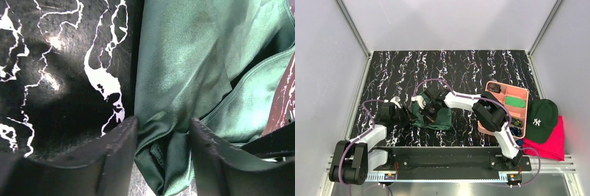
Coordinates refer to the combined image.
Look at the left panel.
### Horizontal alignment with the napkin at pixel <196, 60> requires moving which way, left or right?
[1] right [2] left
[1] right

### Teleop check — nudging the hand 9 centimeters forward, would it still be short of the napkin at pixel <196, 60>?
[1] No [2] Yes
[1] No

